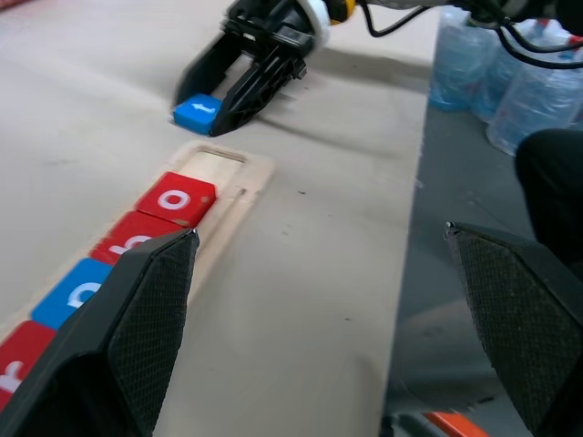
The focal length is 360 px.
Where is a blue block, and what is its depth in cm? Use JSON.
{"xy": [87, 275], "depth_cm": 14.6}
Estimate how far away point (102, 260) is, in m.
0.152
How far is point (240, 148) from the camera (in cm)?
23.0
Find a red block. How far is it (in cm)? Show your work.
Location: (178, 199)
Edge pixels: (151, 189), (208, 209)
Span in the image = sqrt((208 - 151)^2 + (209 - 189)^2) = 60 px
Actual span: about 3.2 cm
Distance = focal length * actual span / span in the image = 360 * 3.2 / 60 = 19.2 cm
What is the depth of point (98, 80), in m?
0.275
